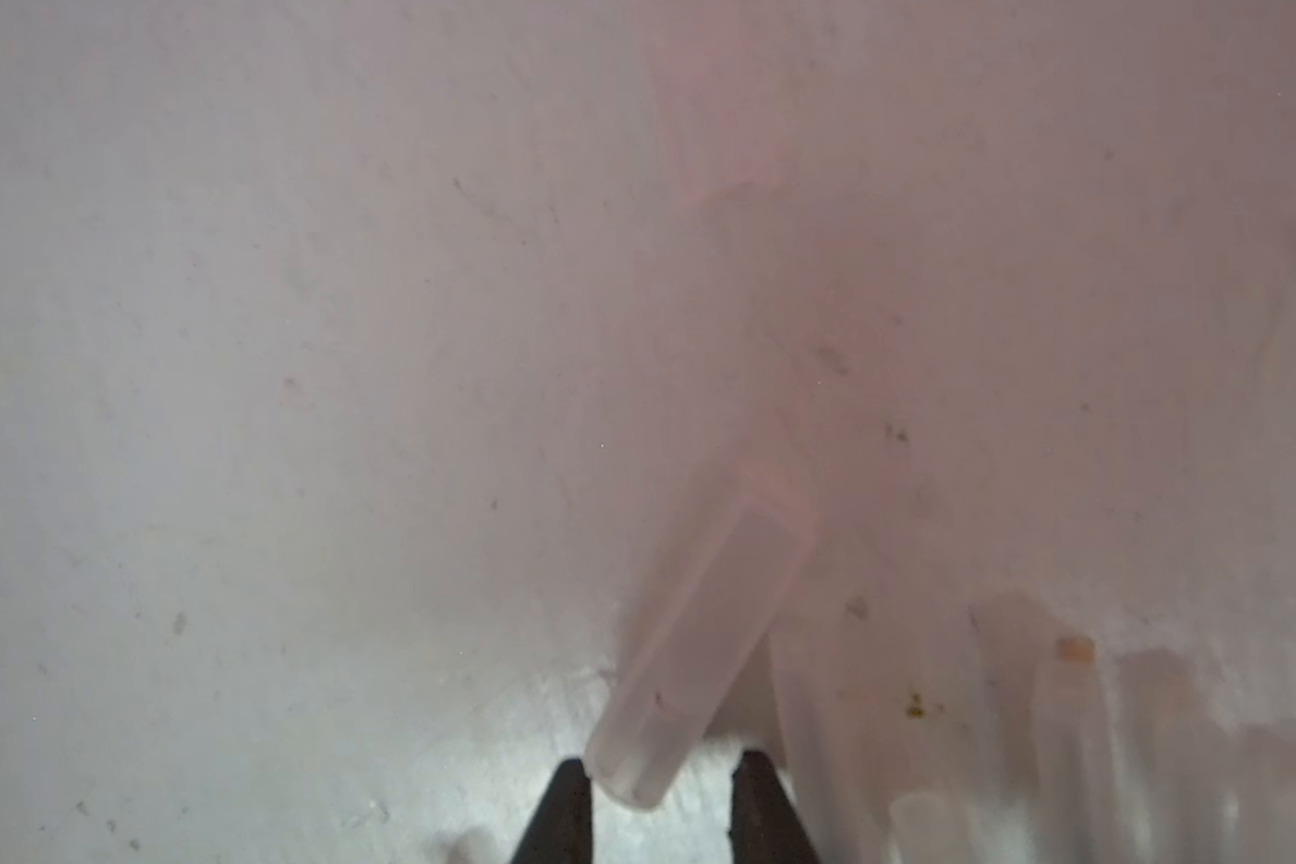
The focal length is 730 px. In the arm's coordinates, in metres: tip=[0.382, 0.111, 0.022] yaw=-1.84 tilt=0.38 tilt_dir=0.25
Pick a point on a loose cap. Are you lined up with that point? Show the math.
Loose cap: at (692, 632)
Spot straight below the gripper: (689, 739)
Offset right in the picture ~ 0.001 m
Offset up in the picture ~ 0.016 m
Picture right, in the arm's axes = (cos(yaw), sin(yaw)) = (cos(-1.84), sin(-1.84)) = (-0.266, -0.964)
Picture up, in the arm's axes = (-sin(yaw), cos(yaw)) = (0.964, -0.266)
Move = offset right * picture right + offset up * picture up = 0.001 * (-0.266, -0.964) + 0.016 * (0.964, -0.266) = (0.015, -0.005) m
New position = tip + move = (0.382, 0.111) + (0.015, -0.005) = (0.397, 0.106) m
Distance to move = sqrt(0.015**2 + (-0.005)**2) = 0.016 m
Lined up (within 0.02 m)? 0.016 < 0.02, so yes
